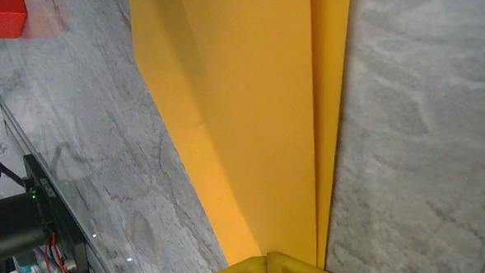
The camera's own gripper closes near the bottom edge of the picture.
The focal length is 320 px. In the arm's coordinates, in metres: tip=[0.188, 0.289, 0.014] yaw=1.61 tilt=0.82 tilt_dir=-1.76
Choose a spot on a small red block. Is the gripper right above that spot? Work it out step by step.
Small red block: at (13, 12)
Where the gripper would land: (274, 267)
Gap right in the image: about -0.265 m
Gap up in the image: about 0.097 m
Image right, in the arm's axes = (cos(yaw), sin(yaw)) = (cos(1.61), sin(1.61)) = (-0.039, 0.999)
Image up, in the arm's axes = (-sin(yaw), cos(yaw)) = (-0.999, -0.039)
Move = gap right * image right + gap up * image up = -0.265 * (-0.039, 0.999) + 0.097 * (-0.999, -0.039) = (-0.087, -0.269) m
Target = tip + move = (0.188, 0.289) + (-0.087, -0.269) = (0.101, 0.020) m
Length of the move = sqrt((-0.087)^2 + (-0.269)^2) = 0.283 m
Lined up (within 0.02 m)? 0.283 >= 0.02, so no
